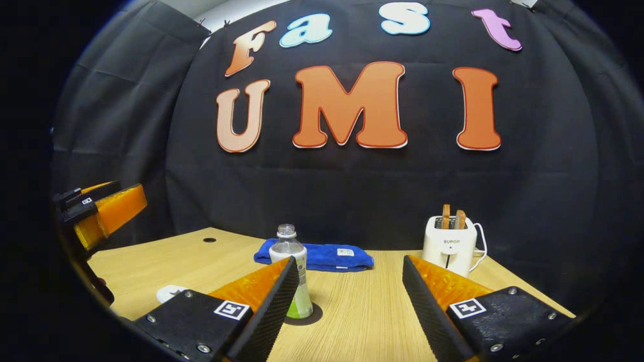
The estimated depth of the toaster at pixel [452, 245] from the camera is 14 inches.
Measured from the camera, the cloth at pixel [321, 256] sits behind the coaster at pixel [311, 317] by 10 inches.
Between pixel [331, 93] and pixel [219, 272], the one closer to the camera is pixel [219, 272].
Pixel [446, 197] appears at a camera distance of 22 inches.
The distance between the camera and pixel [383, 251] comes out to 27 inches.
In camera coordinates, pixel [400, 139] has a depth of 23 inches.
The depth of pixel [279, 247] is 12 inches.
The straight-line distance between the coaster at pixel [311, 317] and the cloth at pixel [321, 256] is 11 inches.
